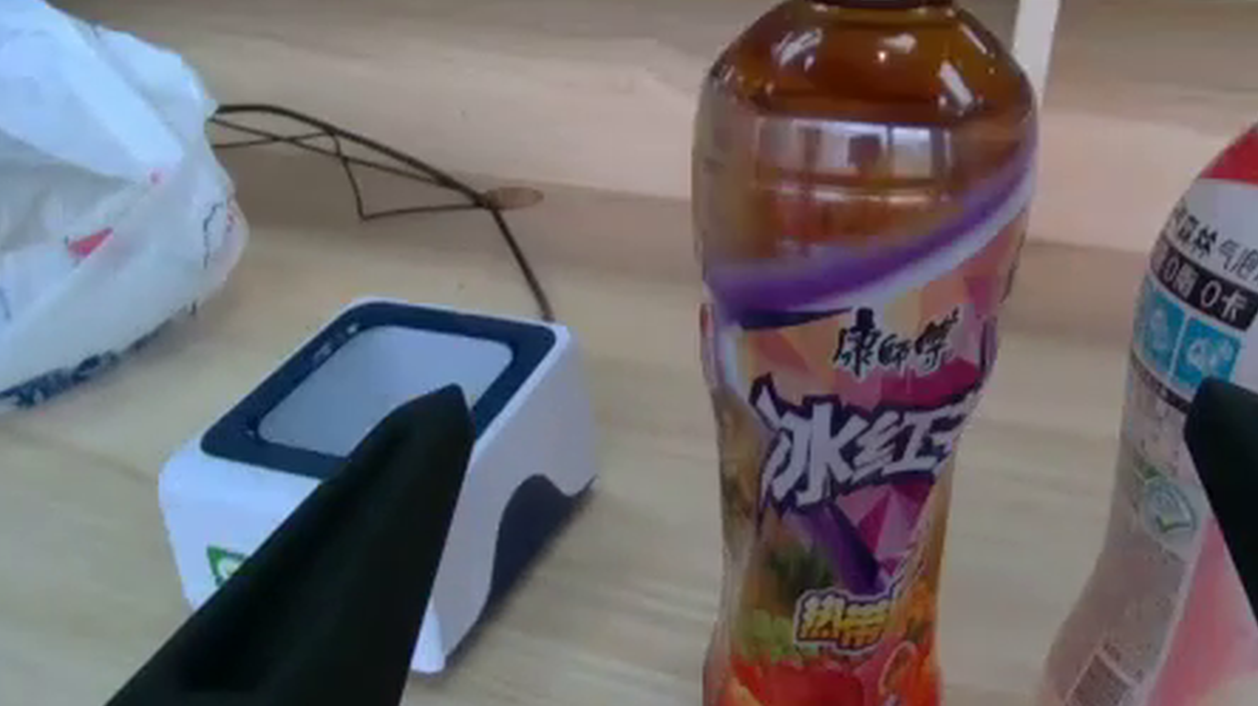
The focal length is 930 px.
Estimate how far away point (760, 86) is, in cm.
15.0
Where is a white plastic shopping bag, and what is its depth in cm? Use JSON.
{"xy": [69, 180], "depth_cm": 53.7}
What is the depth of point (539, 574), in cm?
32.4
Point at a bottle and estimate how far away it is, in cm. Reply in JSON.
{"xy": [868, 100], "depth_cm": 14.4}
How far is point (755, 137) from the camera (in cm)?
15.1
